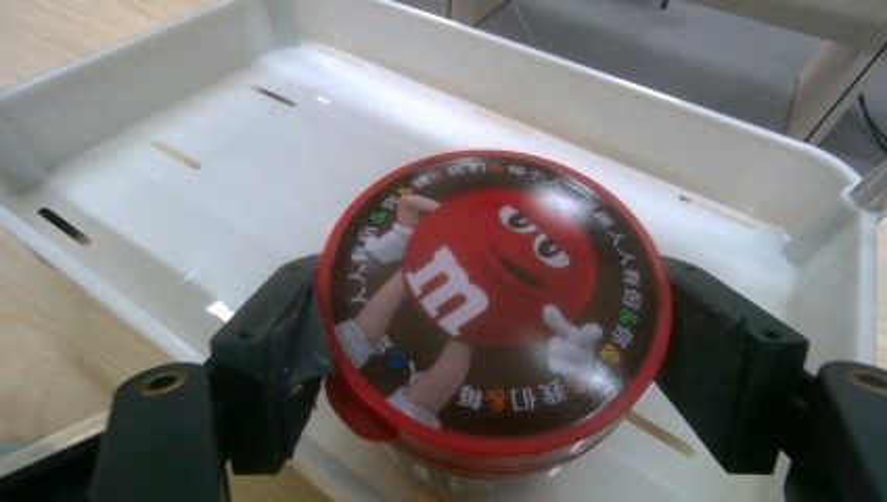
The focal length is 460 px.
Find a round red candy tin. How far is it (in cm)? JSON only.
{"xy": [494, 283], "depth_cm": 8.2}
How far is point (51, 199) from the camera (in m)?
0.198
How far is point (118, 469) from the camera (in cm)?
4.8
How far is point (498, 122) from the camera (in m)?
0.244
